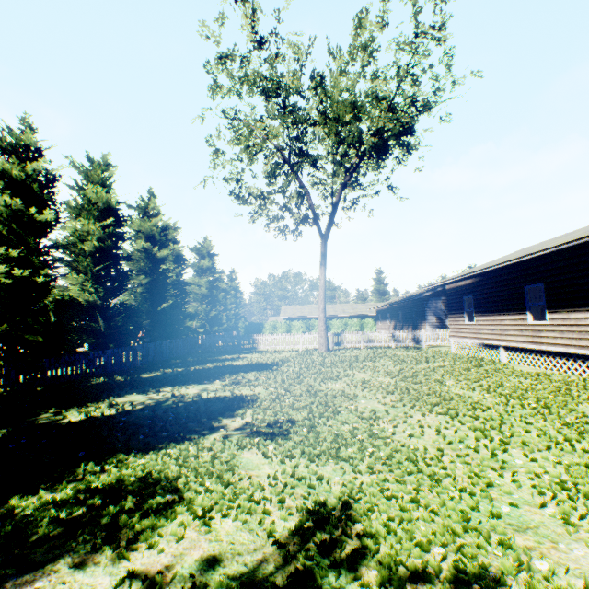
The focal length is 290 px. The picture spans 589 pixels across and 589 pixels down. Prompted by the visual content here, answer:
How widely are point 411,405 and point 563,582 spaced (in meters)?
4.89

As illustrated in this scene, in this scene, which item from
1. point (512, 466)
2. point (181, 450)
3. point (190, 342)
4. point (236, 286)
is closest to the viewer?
point (512, 466)

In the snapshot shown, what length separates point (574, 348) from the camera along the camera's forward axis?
404 inches

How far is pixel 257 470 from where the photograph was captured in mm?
4398

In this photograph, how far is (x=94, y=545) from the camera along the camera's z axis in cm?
293

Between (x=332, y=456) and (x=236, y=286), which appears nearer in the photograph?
(x=332, y=456)

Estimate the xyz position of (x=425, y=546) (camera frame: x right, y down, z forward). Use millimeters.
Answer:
(1240, 2380, 2785)

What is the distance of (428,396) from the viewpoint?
8.16m

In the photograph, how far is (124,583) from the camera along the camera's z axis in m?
2.54

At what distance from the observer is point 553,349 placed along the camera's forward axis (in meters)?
11.0

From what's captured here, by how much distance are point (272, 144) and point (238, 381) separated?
17591mm

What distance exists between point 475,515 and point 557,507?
101 centimetres

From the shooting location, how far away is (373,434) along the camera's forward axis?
5.59 m

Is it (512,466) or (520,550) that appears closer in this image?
(520,550)

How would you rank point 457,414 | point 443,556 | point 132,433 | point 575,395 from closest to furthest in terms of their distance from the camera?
point 443,556 → point 132,433 → point 457,414 → point 575,395

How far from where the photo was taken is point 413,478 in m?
4.08

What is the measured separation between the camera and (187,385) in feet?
34.9

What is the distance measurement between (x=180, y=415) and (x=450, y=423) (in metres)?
6.04

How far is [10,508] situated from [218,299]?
34.5 m

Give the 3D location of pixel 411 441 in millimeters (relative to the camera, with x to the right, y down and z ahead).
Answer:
(2118, 2650, 5316)

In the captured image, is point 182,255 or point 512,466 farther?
point 182,255

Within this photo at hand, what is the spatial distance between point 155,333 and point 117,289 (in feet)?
17.1

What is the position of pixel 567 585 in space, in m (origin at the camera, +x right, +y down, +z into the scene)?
(2.21, 2.35, 2.38)
